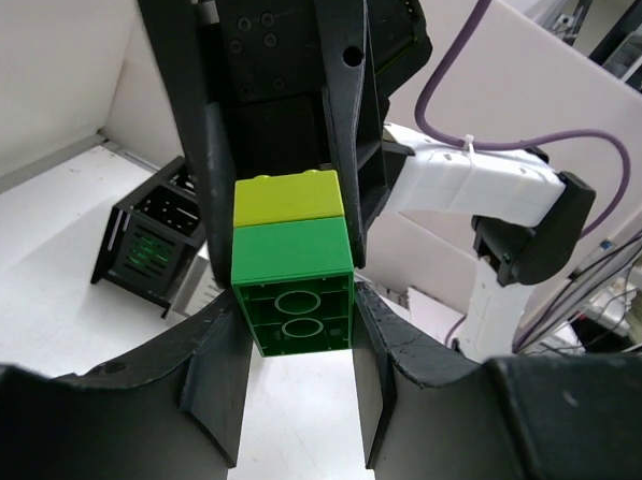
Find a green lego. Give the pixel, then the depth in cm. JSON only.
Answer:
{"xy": [293, 296], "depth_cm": 12.7}

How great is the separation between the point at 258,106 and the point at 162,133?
2.454 feet

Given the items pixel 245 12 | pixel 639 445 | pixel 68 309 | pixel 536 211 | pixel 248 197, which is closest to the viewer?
pixel 639 445

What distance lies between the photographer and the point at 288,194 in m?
0.12

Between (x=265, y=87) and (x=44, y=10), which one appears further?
(x=44, y=10)

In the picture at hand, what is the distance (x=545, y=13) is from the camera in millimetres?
1580

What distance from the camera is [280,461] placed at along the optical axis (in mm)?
484

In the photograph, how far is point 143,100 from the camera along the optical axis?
0.83m

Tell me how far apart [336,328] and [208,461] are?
6.1cm

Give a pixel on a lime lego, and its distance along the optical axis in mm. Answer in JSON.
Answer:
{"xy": [289, 198], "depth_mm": 124}

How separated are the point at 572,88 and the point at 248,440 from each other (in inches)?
29.20

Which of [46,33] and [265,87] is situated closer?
[265,87]

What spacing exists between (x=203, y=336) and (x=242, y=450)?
17.34 inches

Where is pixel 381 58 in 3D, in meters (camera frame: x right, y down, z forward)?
(0.036, -0.108, 0.251)

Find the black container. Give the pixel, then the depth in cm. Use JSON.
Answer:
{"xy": [146, 243], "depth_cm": 50.7}

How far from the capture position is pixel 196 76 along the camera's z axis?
157 mm

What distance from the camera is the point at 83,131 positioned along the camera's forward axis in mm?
787

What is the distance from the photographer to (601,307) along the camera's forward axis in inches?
53.02

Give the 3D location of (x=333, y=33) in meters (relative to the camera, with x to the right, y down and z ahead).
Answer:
(0.005, -0.077, 0.157)

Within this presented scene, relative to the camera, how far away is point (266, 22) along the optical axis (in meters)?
0.17
